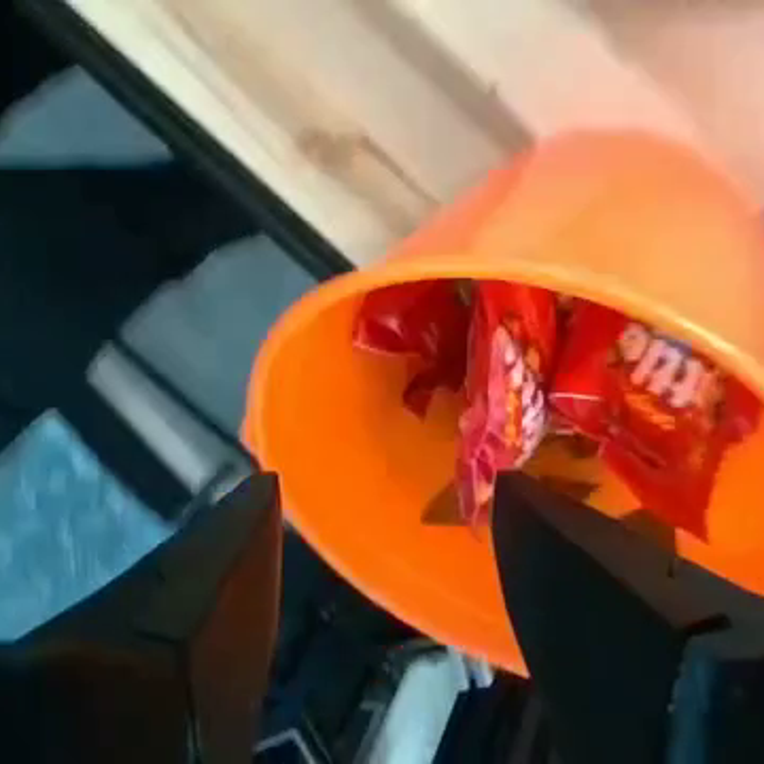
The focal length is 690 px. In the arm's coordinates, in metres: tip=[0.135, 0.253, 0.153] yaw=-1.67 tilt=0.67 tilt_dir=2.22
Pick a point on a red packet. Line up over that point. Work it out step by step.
Red packet: pixel (514, 327)
Where the gripper would land: (588, 190)
Gap right in the picture ≈ -0.004 m
Gap up in the picture ≈ -0.024 m
Picture right, in the arm's axes = (cos(yaw), sin(yaw)) = (cos(-1.67), sin(-1.67)) = (-0.099, -0.995)
Picture up, in the arm's axes = (-sin(yaw), cos(yaw)) = (0.995, -0.099)
Move = gap right * picture right + gap up * picture up = -0.004 * (-0.099, -0.995) + (-0.024) * (0.995, -0.099) = (-0.023, 0.006) m
New position = tip + move = (0.135, 0.253) + (-0.023, 0.006) = (0.112, 0.259) m
Length of the move = sqrt((-0.023)^2 + 0.006^2) = 0.024 m
Lined up before the move (within 0.02 m)? 0.024 >= 0.02, so no
